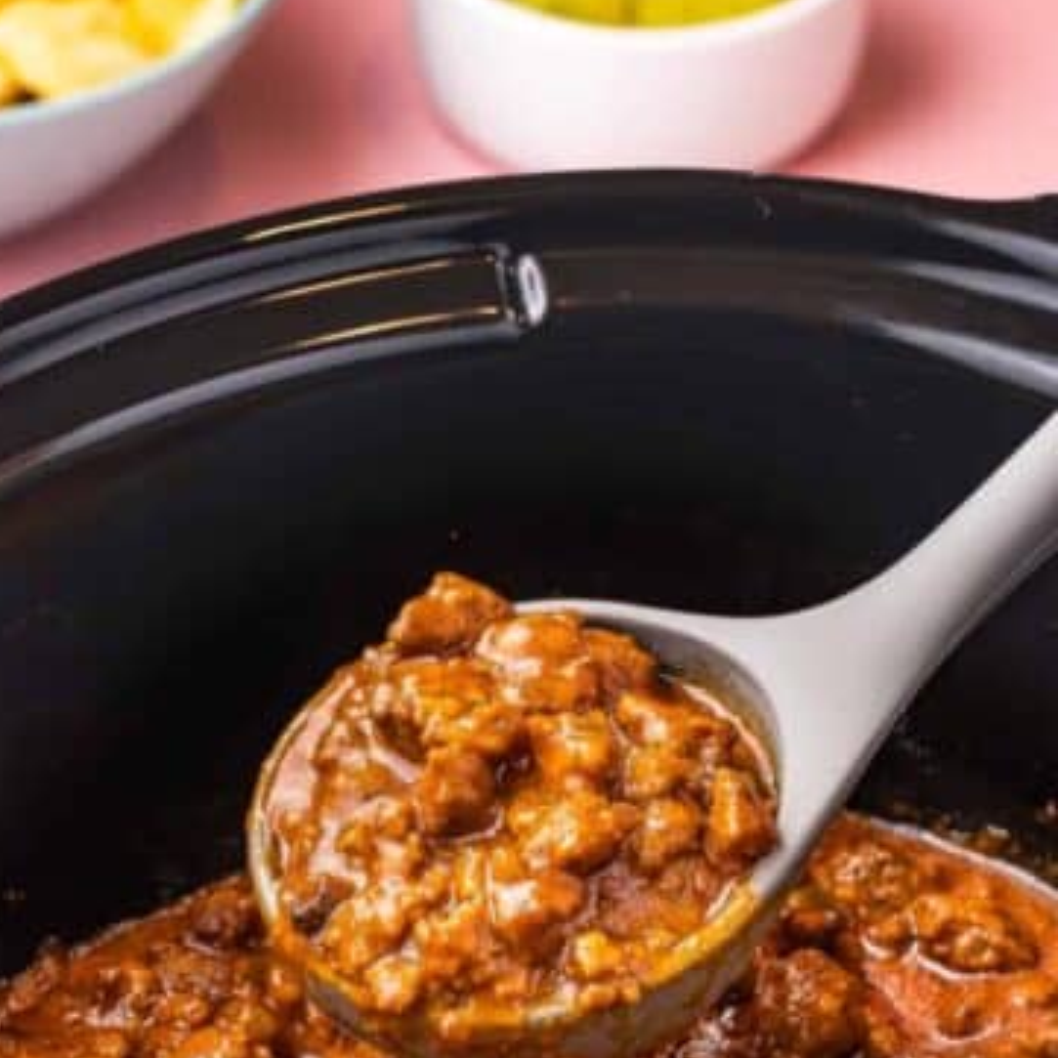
In camera coordinates, the food in ladle seen at (505, 822) has a depth of 0.78 m.
In this image, the depth of the spot at (485, 250) is roughly 0.85 m.
Along the camera's viewing axis, the spot at (487, 646) is 0.81 m out.
The Euclidean distance from the food in ladle seen at (505, 822) to the spot at (989, 411) measures 0.13 m.
The spot at (989, 411) is at a depth of 0.84 m.
The distance between the lens and the spot at (716, 672) is 0.81 m.
